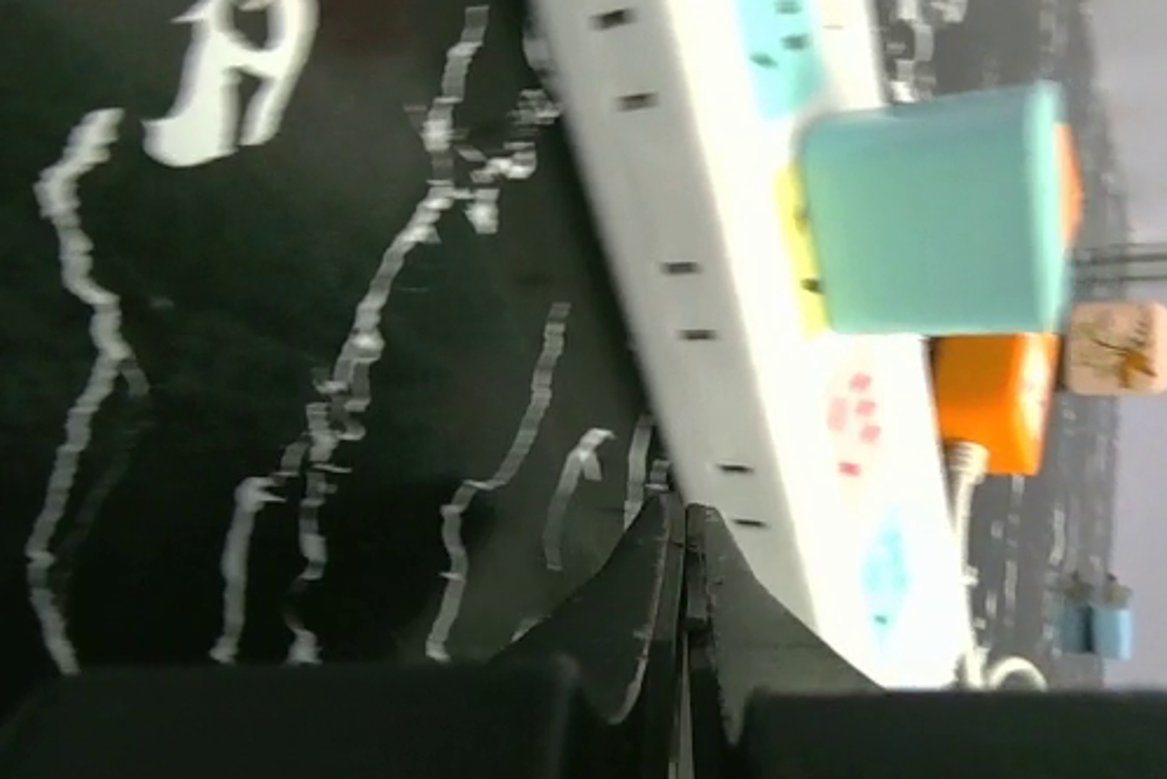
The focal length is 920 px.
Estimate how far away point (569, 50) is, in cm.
14.8
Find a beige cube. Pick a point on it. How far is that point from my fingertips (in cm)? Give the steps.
Where the fingertips would meet: at (688, 534), depth ≈ 14.9 cm
Beige cube: at (1121, 342), depth ≈ 54.8 cm
Forward = object depth - fingertip depth = 54.8 - 14.9 = 39.9 cm
Right of the fingertips ≈ 25.6 cm
Down from the fingertips ≈ -6.3 cm
Straight-line distance = √(forward² + right² + down²) = √(39.9² + 25.6² + (-6.3)²) = 47.8 cm
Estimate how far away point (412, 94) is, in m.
0.13
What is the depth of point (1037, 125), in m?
0.15
